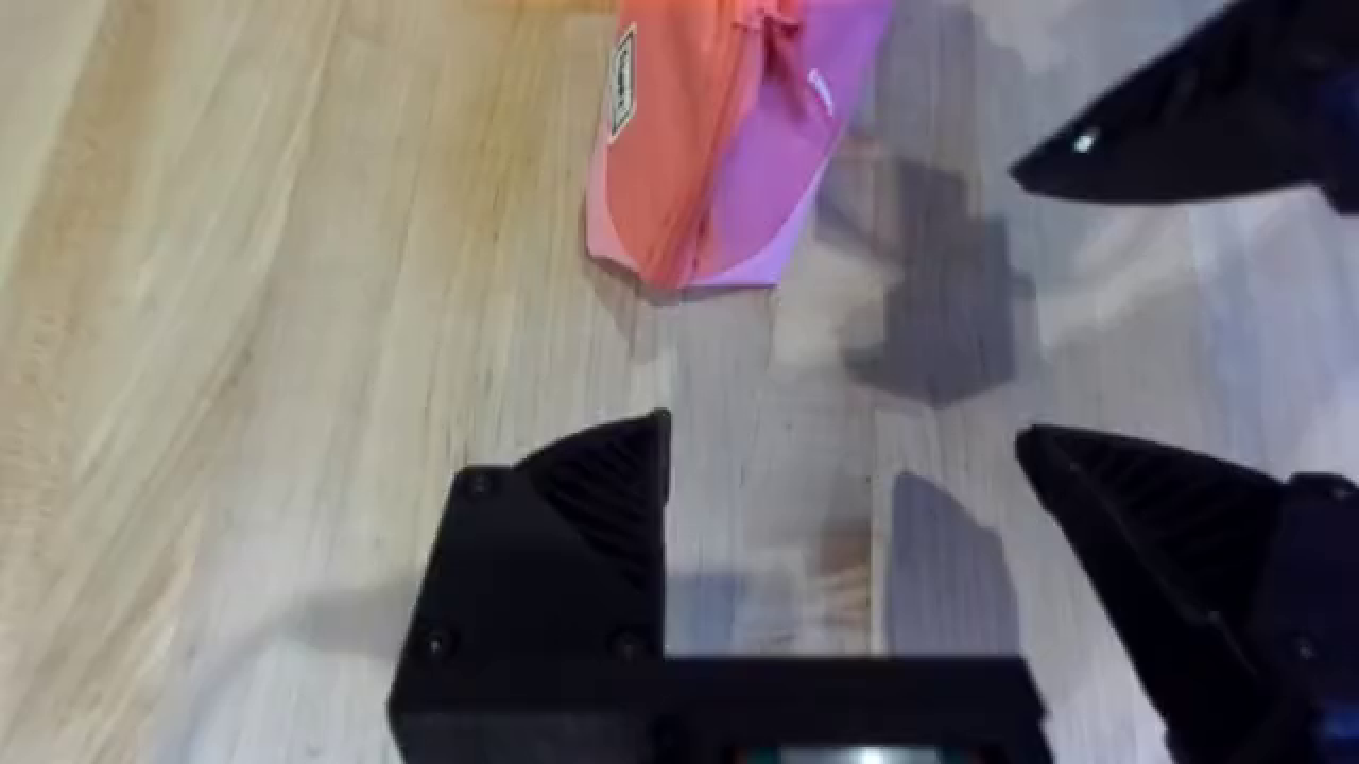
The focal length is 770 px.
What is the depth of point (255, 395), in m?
0.274
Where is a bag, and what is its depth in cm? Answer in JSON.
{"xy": [737, 73], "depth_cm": 22.5}
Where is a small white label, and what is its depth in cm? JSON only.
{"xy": [625, 54], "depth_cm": 26.2}
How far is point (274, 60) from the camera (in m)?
0.314
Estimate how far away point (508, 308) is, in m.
0.291
